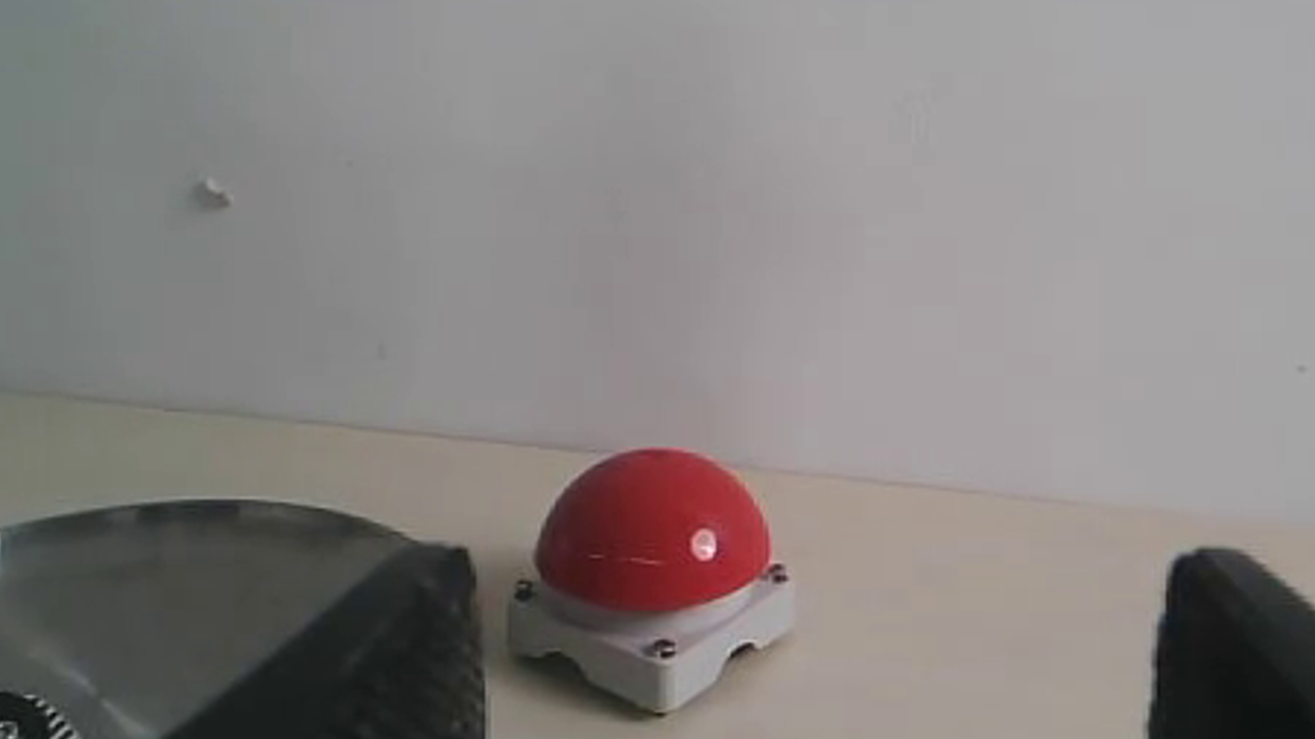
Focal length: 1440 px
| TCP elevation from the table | 24.1 cm |
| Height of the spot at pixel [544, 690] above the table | 0.0 cm |
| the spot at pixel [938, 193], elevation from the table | 15.0 cm |
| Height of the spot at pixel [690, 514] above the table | 6.5 cm |
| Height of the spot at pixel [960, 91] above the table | 19.8 cm |
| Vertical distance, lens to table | 30.6 cm |
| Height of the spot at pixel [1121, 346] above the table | 8.2 cm |
